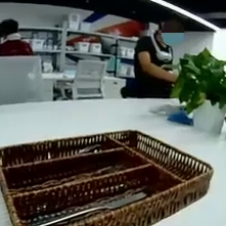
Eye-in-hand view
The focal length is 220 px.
The green plant at (215,84) or the brown woven basket at (102,193): which one is farther away from the camera? Reply in plain English.
It would be the green plant.
The spot at pixel (48,89): how much farther than the spot at pixel (41,194)? I need it in inches. Reply in plain English.
It's 98.2 inches deeper.
Give the depth of the spot at pixel (199,136) relative to the camera. I need it in inches. Reply in plain English.
That's 28.7 inches.
the spot at pixel (2,184) or the spot at pixel (143,142) nearer to camera
Reply in plain English.
The closer one is the spot at pixel (2,184).
Of the spot at pixel (58,50) and the spot at pixel (41,94), which lies nearer to the camera? Reply in plain English.
The nearer one is the spot at pixel (41,94).
